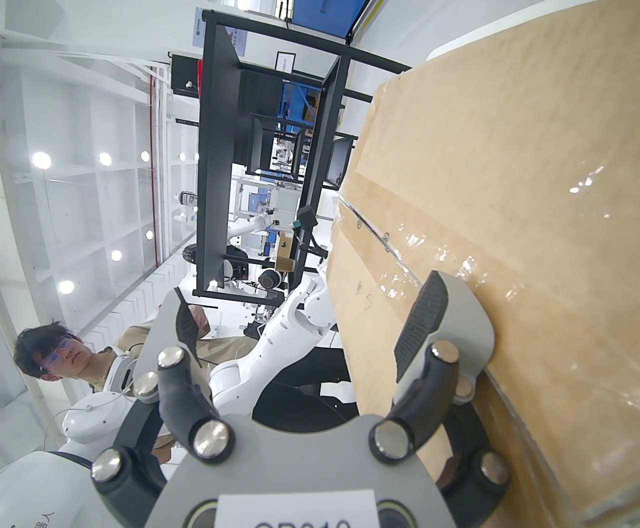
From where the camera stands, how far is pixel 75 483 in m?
0.339

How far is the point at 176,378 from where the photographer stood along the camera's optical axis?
70 millimetres

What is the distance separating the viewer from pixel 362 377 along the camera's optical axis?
196mm

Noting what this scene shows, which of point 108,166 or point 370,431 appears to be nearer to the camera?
point 370,431

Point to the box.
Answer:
(500, 165)

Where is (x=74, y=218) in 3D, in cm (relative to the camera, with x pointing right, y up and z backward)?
(-312.7, 64.2, -303.6)

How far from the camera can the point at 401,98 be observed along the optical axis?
0.188 metres

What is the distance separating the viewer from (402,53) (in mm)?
1854

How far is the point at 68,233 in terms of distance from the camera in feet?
9.758

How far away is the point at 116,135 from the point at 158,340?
4.832 m

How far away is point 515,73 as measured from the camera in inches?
3.56

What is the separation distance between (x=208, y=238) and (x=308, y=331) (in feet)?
1.563

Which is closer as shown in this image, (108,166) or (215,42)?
(215,42)

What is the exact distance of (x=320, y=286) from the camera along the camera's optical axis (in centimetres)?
48.3

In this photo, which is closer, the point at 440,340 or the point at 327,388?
the point at 440,340

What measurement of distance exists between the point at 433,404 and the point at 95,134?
4580 millimetres

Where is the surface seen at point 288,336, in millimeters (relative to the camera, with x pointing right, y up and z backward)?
(-48, -144, -490)

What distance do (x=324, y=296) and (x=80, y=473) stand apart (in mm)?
498
